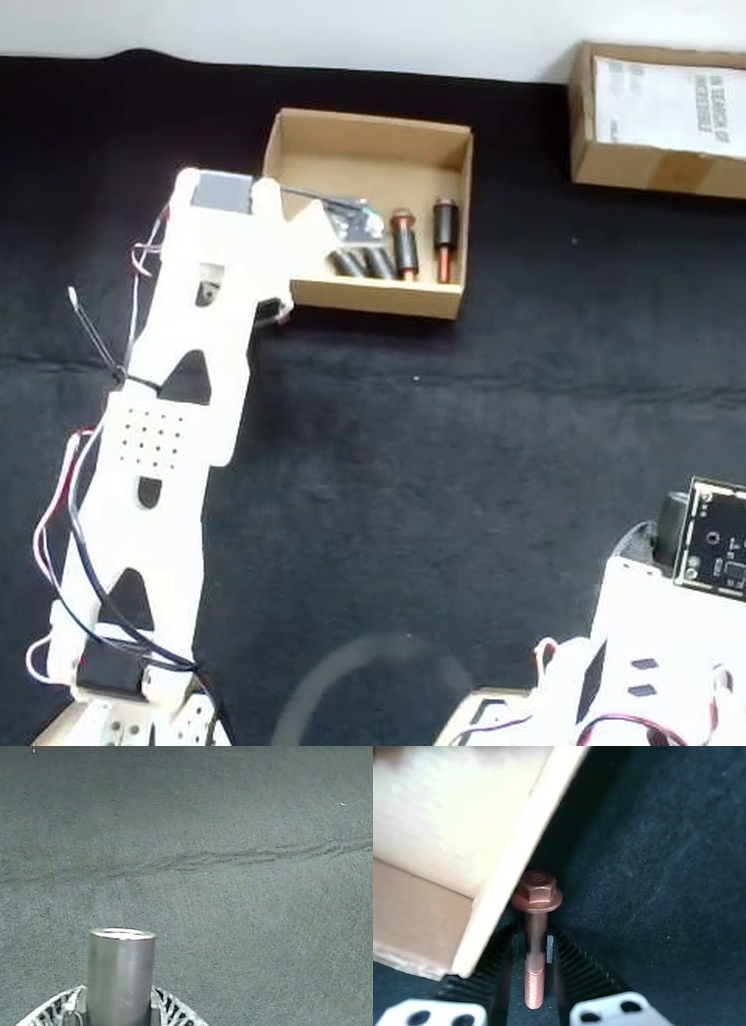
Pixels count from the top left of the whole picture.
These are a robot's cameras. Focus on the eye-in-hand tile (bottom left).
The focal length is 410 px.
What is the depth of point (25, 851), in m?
0.318
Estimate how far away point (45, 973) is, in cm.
27.8
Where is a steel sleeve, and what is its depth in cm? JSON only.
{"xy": [120, 984], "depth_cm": 11.5}
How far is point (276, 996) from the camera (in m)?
0.304
